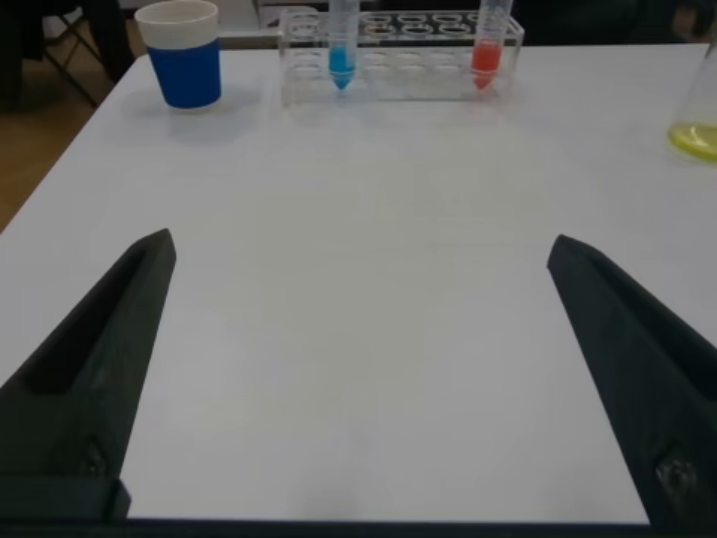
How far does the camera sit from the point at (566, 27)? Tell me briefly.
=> The camera sees the point at (566, 27) at a depth of 0.942 metres.
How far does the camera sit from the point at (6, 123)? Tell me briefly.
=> The camera sees the point at (6, 123) at a depth of 1.919 metres.
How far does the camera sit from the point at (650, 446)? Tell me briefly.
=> The camera sees the point at (650, 446) at a depth of 0.094 metres.
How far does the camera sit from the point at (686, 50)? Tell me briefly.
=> The camera sees the point at (686, 50) at a depth of 0.640 metres.
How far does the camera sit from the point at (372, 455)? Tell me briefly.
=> The camera sees the point at (372, 455) at a depth of 0.234 metres.
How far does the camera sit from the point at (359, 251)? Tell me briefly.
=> The camera sees the point at (359, 251) at a depth of 0.339 metres.
